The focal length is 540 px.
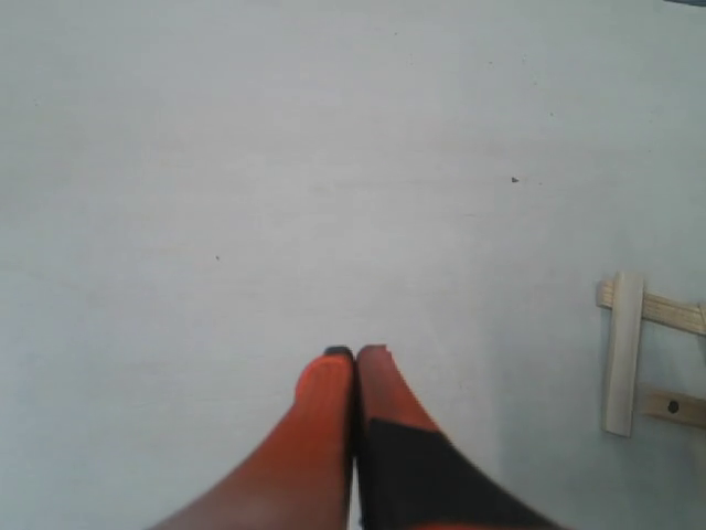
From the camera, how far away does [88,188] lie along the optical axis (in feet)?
1.075

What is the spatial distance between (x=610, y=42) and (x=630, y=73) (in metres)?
0.034

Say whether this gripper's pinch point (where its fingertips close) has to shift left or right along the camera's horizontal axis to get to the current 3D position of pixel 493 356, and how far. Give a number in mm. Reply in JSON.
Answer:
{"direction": "right", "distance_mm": 92}

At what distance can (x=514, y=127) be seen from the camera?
1.402 ft

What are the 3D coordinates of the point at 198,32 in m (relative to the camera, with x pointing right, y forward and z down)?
(-0.107, 0.383, -0.145)

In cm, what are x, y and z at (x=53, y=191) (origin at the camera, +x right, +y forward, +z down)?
(-17.5, 32.2, -2.9)

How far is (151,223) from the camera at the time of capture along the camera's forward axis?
330 mm

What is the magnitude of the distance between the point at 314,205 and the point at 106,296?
0.137m

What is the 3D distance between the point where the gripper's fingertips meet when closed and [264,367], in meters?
0.210

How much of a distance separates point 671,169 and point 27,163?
0.475 m

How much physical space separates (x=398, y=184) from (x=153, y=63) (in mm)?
184

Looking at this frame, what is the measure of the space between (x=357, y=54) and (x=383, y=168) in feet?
0.313

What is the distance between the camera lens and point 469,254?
1.242ft

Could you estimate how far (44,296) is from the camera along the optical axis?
30.2 centimetres

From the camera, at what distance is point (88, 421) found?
0.942 ft

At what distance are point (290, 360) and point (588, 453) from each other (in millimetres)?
201

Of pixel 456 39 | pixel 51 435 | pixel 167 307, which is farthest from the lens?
pixel 456 39

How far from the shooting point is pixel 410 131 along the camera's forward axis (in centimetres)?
40.1

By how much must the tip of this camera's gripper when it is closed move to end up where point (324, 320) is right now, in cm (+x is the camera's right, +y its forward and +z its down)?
(-1.8, 21.7, 1.8)

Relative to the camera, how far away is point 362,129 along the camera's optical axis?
391mm

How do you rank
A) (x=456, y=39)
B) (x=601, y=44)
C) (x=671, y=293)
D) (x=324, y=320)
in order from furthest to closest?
(x=601, y=44) > (x=456, y=39) > (x=671, y=293) > (x=324, y=320)

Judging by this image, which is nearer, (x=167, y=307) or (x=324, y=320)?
(x=167, y=307)

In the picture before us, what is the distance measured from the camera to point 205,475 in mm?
292

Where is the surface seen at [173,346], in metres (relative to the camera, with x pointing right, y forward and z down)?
(-0.101, 0.310, 0.060)

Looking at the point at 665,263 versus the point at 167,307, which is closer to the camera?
the point at 167,307

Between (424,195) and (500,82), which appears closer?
(424,195)

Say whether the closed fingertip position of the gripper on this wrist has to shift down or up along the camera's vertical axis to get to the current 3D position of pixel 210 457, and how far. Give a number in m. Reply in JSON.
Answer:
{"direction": "down", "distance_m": 0.085}
